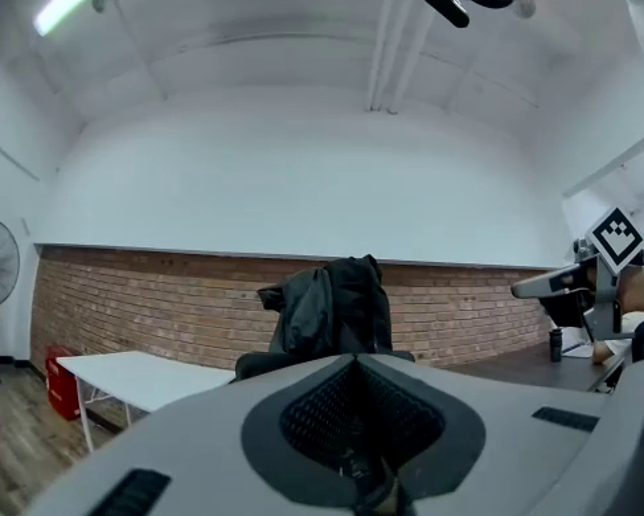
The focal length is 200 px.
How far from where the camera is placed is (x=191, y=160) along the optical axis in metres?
1.299

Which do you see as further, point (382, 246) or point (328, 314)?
point (382, 246)

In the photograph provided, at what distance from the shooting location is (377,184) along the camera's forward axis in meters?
1.257

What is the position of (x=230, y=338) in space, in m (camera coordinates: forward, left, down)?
(1.084, 0.536, 0.459)

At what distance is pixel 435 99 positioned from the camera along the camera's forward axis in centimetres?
147.4

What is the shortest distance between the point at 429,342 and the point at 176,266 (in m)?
1.688

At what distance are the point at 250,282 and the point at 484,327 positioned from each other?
158.4 cm

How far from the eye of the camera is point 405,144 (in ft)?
4.485

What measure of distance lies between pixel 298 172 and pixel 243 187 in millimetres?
364

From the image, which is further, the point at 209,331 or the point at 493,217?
the point at 493,217

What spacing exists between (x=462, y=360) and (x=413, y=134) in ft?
5.833

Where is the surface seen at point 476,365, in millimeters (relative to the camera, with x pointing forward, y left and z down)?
(907, -922, 670)

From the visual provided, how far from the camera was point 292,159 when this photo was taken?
129.8 cm

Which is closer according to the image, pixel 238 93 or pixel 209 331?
pixel 209 331

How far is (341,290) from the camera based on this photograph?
433 mm

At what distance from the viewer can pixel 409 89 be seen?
143.8cm

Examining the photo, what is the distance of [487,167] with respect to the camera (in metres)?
1.361

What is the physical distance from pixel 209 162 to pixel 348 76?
4.588ft

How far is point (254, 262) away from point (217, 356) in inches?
23.58

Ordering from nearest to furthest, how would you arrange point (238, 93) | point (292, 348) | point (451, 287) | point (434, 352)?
point (292, 348) < point (434, 352) < point (451, 287) < point (238, 93)

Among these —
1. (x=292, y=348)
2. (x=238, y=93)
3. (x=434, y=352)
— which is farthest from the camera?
(x=238, y=93)

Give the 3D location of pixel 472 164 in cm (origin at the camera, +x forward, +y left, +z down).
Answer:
(135.6, -129.4, -83.5)

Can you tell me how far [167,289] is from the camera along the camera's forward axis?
3.824 feet
